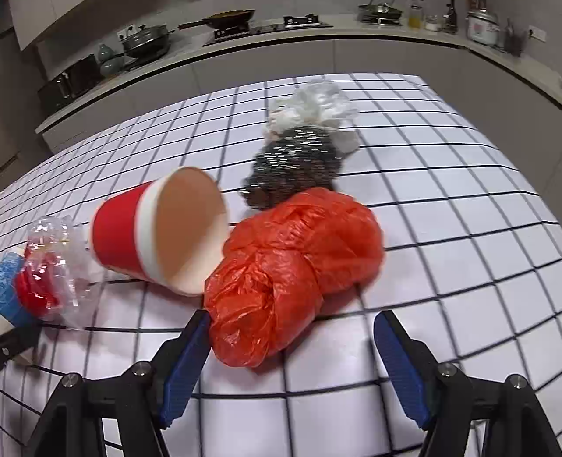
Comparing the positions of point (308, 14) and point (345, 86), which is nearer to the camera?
point (345, 86)

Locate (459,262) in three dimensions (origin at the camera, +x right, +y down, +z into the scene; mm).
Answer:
(113, 20, 142)

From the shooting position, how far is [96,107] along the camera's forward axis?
128.6cm

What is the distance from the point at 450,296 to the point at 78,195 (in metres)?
0.390

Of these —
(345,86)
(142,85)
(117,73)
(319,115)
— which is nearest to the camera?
(319,115)

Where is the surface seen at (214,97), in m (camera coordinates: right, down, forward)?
(-0.106, -0.207, 0.378)

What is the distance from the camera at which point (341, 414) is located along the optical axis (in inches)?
3.96

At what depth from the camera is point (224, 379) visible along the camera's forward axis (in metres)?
0.120

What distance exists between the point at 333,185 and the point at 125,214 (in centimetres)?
14.6

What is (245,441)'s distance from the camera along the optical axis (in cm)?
9.7

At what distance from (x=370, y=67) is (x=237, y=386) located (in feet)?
5.366

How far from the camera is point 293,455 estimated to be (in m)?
0.090

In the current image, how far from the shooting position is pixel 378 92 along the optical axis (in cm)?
32.1

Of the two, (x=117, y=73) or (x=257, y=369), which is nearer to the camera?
(x=257, y=369)

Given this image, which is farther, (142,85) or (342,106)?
(142,85)

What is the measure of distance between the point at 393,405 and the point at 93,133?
2013 millimetres

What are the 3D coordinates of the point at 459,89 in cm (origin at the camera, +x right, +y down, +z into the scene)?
(115.0, -94.0, 130.3)

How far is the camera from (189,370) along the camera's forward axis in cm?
8.0

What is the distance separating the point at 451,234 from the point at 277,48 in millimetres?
1421

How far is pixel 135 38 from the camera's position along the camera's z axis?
1218 mm

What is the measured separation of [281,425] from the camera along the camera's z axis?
101 millimetres

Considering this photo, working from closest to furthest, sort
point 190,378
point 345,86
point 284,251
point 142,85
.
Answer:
1. point 190,378
2. point 284,251
3. point 345,86
4. point 142,85

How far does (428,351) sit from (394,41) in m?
1.643
